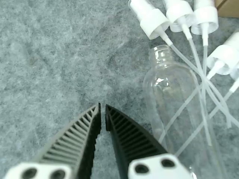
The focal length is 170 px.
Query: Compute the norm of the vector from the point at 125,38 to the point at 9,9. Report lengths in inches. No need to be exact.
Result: approximately 5in
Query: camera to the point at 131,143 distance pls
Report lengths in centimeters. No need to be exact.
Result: approximately 9cm
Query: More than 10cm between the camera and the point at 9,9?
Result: yes
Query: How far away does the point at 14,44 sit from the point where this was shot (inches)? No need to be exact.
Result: approximately 7in
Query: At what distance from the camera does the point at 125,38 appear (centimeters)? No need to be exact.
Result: approximately 16cm
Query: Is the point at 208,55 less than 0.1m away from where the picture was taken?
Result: no
